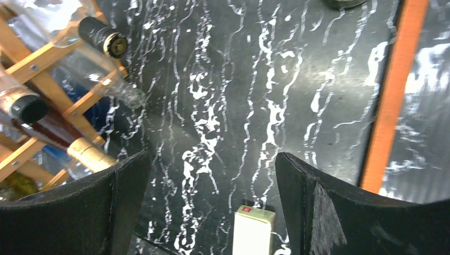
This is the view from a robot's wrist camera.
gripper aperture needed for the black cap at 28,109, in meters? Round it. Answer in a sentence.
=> To fit around the black cap at 28,109, the fingers should spread 0.03 m.
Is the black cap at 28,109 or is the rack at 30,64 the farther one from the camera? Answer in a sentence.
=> Of the pair the black cap at 28,109 and the rack at 30,64, the one farther out is the rack.
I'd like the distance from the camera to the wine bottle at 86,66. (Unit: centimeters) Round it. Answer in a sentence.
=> From the viewpoint of this photo, the wine bottle at 86,66 is 35 cm away.
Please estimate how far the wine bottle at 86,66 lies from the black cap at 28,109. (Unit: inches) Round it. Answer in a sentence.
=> As the crow flies, the wine bottle at 86,66 to the black cap at 28,109 is 6 in.
